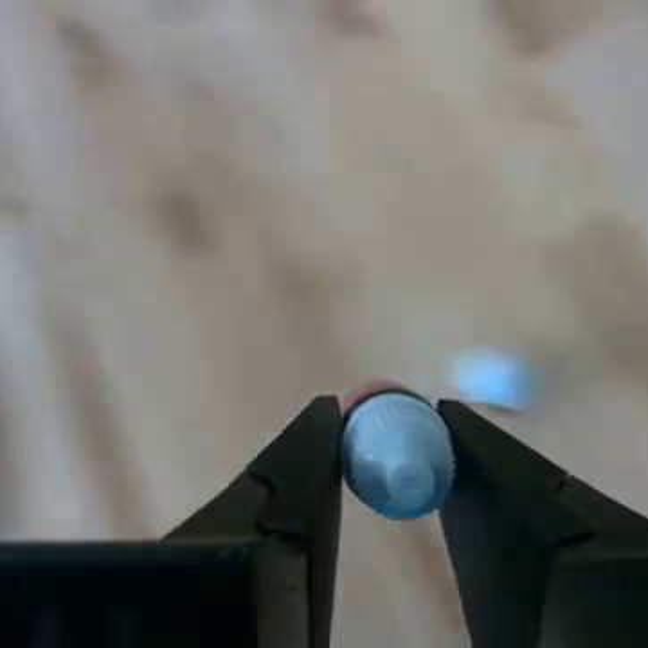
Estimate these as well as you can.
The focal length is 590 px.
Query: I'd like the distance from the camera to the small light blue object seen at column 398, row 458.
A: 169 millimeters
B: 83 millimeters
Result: B: 83 millimeters
